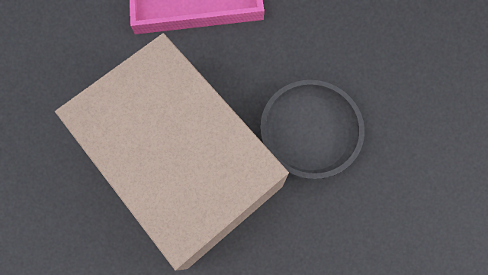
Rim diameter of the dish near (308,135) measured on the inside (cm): 6.4
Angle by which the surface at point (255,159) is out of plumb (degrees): 90
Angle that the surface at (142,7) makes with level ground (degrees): 0
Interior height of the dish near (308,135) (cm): 1.1
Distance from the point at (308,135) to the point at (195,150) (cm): 9.0
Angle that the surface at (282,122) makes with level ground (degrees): 0
